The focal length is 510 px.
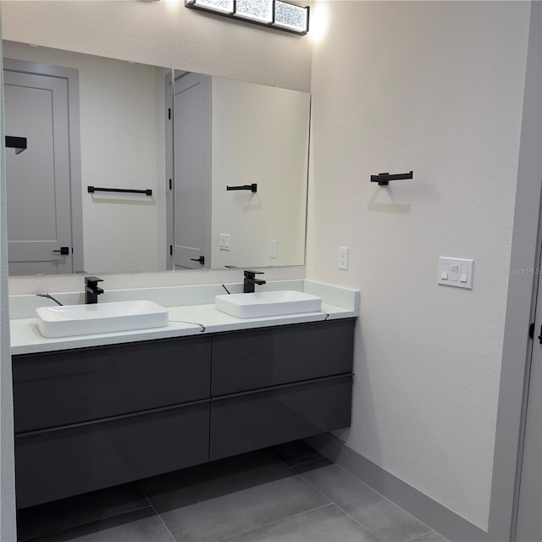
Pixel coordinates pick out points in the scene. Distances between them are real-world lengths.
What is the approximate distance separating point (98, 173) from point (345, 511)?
6.08 ft

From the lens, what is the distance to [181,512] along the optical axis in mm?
2189

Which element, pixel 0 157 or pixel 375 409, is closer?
pixel 0 157

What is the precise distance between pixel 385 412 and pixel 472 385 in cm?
51

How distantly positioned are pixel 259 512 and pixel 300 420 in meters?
0.43

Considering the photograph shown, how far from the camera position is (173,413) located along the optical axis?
2016 mm

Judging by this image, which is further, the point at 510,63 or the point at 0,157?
the point at 510,63

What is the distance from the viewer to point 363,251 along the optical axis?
2.40 meters

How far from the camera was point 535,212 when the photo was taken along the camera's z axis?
1.69 metres

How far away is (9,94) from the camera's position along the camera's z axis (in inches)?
79.9

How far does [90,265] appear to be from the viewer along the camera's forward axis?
2252 mm

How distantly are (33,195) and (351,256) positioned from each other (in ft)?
4.76

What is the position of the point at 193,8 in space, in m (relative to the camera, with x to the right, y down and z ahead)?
(-0.36, -1.23, 2.38)

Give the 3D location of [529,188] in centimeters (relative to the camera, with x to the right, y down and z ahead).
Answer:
(87, -28, 170)

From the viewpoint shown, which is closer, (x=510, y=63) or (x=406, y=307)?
(x=510, y=63)

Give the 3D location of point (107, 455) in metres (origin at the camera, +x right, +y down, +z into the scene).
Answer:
(-0.61, 0.69, 1.90)

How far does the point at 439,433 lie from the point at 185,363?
1.08 meters

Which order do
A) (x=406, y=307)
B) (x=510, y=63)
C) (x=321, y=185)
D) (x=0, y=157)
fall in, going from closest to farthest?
(x=0, y=157) → (x=510, y=63) → (x=406, y=307) → (x=321, y=185)

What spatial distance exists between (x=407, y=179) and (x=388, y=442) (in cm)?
119

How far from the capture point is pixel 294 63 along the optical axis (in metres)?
2.69

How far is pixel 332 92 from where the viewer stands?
257 cm

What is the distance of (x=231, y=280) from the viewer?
2.64 m

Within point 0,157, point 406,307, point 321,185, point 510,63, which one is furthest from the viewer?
point 321,185
